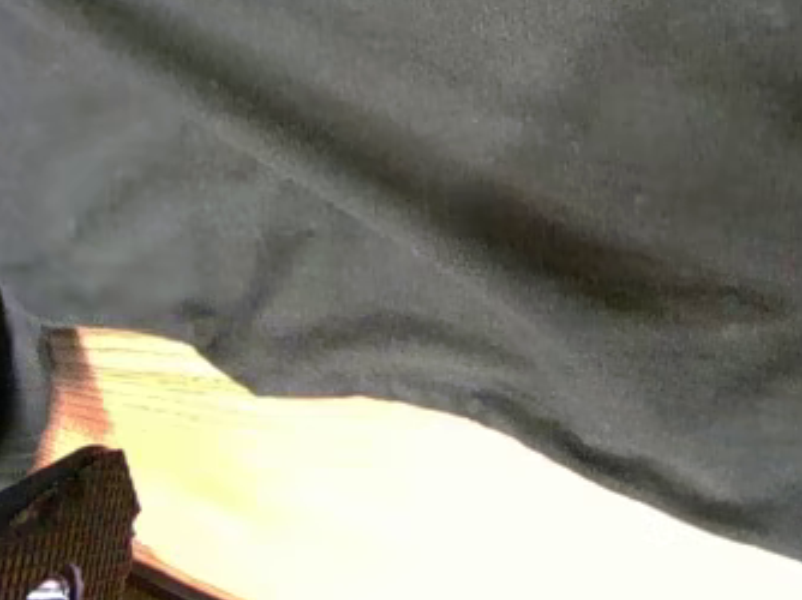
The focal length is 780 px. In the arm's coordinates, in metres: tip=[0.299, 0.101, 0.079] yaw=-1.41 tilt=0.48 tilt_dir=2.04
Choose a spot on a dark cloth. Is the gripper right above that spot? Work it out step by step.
Dark cloth: at (644, 116)
Where the gripper would land: (673, 169)
Gap right in the picture ~ -0.008 m
Gap up in the picture ~ 0.010 m
Picture right, in the arm's axes = (cos(yaw), sin(yaw)) = (cos(-1.41), sin(-1.41)) = (0.160, -0.987)
Picture up, in the arm's axes = (-sin(yaw), cos(yaw)) = (0.987, 0.160)
Move = gap right * picture right + gap up * picture up = -0.008 * (0.160, -0.987) + 0.010 * (0.987, 0.160) = (0.009, 0.009) m
Goal = tip + move = (0.299, 0.101) + (0.009, 0.009) = (0.308, 0.110) m
Distance to move = sqrt(0.009**2 + 0.009**2) = 0.013 m
Lined up (within 0.02 m)? 0.013 < 0.02, so yes
